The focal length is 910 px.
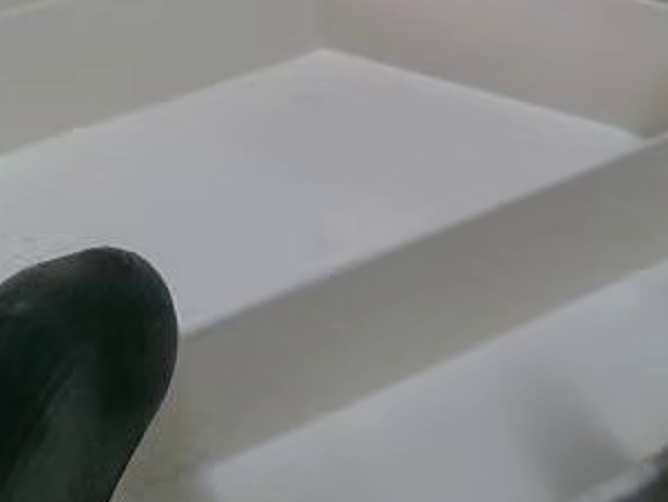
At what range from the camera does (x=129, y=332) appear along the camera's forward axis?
0.295 feet

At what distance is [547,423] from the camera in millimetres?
142

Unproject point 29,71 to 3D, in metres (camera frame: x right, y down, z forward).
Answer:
(-0.066, -0.039, 0.197)

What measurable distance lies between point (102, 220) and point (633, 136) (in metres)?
0.114

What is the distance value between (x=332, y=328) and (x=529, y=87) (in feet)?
0.298

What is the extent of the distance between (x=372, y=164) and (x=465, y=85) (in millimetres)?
35

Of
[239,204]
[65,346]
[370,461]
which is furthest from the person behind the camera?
[239,204]

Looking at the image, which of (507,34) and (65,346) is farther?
(507,34)

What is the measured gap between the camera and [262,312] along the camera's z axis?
13.2 cm

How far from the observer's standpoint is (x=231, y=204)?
0.611 feet

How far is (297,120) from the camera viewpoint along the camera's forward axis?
0.672 feet

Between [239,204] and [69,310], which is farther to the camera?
[239,204]

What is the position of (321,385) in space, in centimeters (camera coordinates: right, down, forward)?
(-0.2, 2.1, 14.4)

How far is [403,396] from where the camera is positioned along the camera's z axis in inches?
5.85

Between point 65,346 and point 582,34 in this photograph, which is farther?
point 582,34

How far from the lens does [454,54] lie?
0.208 meters

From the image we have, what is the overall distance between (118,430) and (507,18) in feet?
0.475

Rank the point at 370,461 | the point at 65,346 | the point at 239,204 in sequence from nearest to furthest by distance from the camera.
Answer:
the point at 65,346 < the point at 370,461 < the point at 239,204

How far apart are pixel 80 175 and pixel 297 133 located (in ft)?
0.158

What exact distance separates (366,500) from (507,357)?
0.035 m

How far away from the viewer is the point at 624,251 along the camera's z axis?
0.521 feet

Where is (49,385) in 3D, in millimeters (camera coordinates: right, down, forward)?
(-22, 11, 72)

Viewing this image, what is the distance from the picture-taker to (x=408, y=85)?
210 mm
